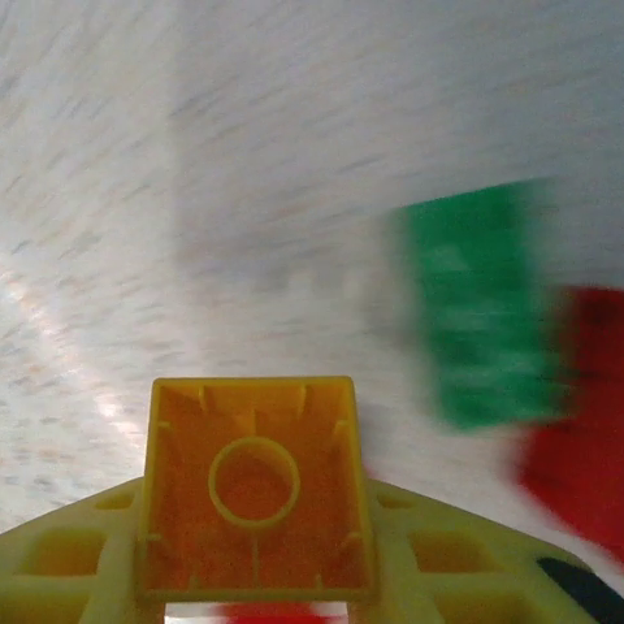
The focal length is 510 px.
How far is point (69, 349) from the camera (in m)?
0.154
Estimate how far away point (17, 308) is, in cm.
15.2
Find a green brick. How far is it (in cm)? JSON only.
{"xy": [481, 306], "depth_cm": 13.1}
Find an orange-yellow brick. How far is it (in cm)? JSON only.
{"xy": [254, 488], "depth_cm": 8.0}
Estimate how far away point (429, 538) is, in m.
0.070
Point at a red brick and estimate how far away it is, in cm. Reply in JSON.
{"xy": [598, 443], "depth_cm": 12.4}
